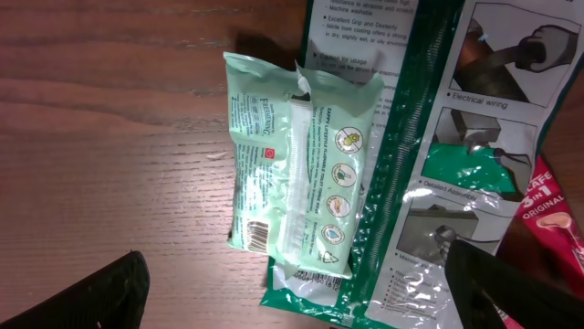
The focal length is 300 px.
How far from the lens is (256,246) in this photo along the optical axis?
18.6 cm

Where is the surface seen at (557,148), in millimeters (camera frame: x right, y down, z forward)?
(172, -9, 189)

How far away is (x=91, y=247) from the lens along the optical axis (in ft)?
0.69

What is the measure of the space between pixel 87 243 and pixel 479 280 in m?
0.23

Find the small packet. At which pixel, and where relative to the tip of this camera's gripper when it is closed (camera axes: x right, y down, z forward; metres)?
(297,174), offset (0.004, -0.029, 0.060)

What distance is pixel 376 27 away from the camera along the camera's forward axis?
0.471 ft

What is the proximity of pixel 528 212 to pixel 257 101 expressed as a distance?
0.19m

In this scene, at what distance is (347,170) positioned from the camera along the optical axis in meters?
0.14

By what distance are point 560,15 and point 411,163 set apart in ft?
0.29

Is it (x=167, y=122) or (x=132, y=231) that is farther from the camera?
(x=132, y=231)

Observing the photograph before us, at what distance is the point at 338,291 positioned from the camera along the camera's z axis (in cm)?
19.6

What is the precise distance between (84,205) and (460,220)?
23.1 centimetres

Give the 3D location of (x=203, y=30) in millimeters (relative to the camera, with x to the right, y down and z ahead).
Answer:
(-46, -71, 159)

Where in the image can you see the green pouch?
(429, 137)

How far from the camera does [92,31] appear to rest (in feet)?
0.52

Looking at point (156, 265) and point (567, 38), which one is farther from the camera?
point (156, 265)

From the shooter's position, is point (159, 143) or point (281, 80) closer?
point (281, 80)

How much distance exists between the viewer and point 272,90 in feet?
0.47

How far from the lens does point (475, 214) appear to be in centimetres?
15.3
